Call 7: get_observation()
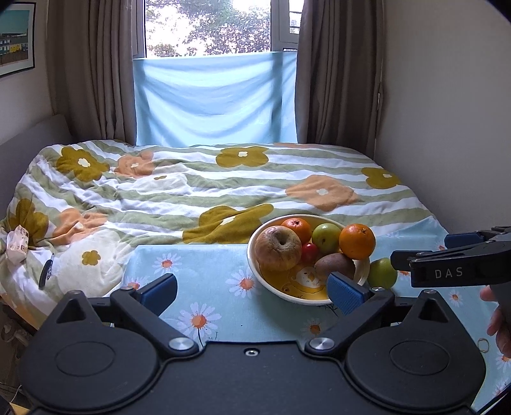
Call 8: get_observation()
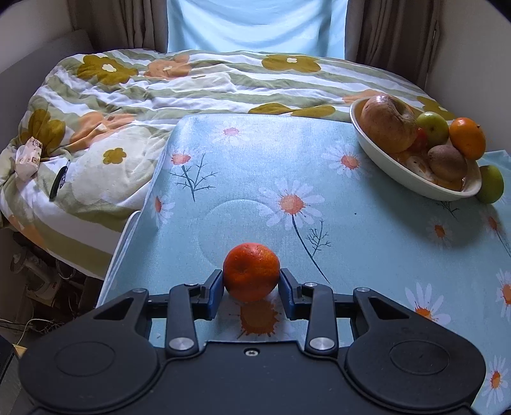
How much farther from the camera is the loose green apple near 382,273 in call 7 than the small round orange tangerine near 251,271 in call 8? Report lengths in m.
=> 0.187
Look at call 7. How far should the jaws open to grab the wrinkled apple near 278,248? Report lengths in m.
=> 0.070
